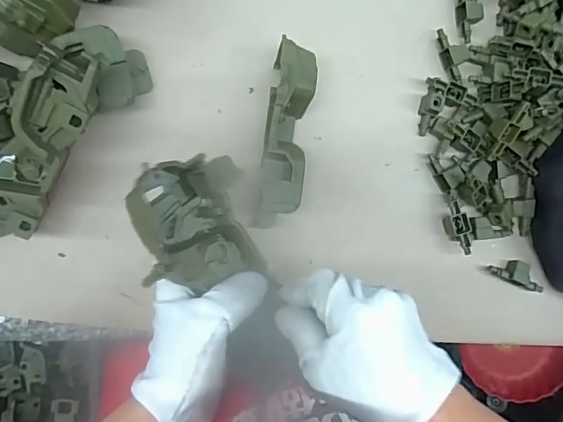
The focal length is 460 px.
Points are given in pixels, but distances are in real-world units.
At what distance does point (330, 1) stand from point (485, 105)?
0.211 m

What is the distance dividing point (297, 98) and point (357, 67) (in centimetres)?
10.1

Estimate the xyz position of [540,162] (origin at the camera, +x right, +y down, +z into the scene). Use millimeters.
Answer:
(289, -54, 511)

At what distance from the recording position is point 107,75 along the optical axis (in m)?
0.430

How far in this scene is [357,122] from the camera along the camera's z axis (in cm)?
51.8

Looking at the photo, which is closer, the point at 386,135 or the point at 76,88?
the point at 76,88

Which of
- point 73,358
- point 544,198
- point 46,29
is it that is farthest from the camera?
point 73,358

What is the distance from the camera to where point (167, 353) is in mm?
286

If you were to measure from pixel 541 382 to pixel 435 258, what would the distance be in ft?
2.199

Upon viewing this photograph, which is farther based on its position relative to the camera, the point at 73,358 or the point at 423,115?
the point at 73,358

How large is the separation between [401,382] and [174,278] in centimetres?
14.7

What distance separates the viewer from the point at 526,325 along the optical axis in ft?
1.762

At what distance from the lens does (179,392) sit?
0.913 feet

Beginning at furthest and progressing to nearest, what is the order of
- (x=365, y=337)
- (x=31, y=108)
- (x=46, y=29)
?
(x=46, y=29)
(x=31, y=108)
(x=365, y=337)

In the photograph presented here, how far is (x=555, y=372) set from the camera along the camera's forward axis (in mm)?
976

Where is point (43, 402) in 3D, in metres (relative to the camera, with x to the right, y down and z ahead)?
(-0.448, 0.362, 0.863)

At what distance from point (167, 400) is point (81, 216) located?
264 mm

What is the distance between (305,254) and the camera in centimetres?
50.0

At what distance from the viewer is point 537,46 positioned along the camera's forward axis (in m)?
0.509

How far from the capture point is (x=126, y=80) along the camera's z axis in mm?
438

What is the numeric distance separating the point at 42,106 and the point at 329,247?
0.308 metres

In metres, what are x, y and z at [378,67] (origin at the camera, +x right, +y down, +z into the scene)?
(0.111, -0.163, 0.521)

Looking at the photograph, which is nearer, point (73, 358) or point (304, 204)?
point (304, 204)
